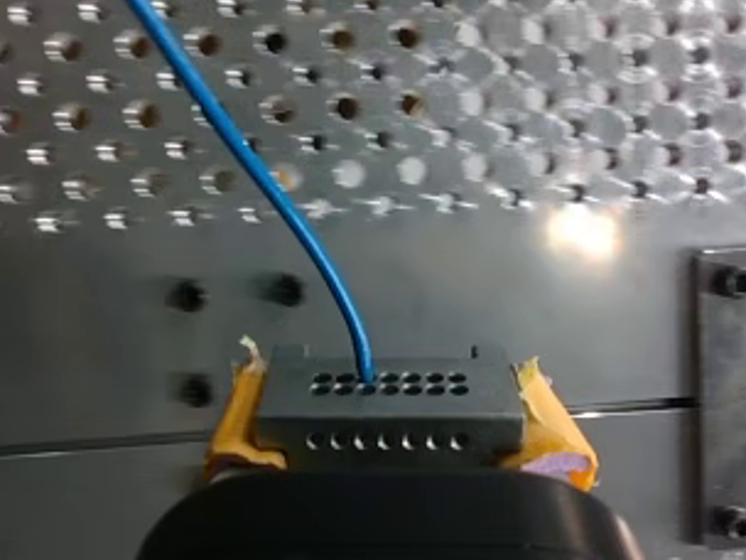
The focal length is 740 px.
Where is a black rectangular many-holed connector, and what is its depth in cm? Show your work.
Pixel: (433, 418)
Endpoints: (258, 407), (521, 407)
Span in the image = 521 − 258 = 263 px
Physical span ≈ 4.1 cm
Depth = focal length × physical span ÷ span in the image = 740 × 4.1 ÷ 263 = 11.5 cm
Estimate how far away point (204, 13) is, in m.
0.22
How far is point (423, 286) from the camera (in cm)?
23.2
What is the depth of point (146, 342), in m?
0.23
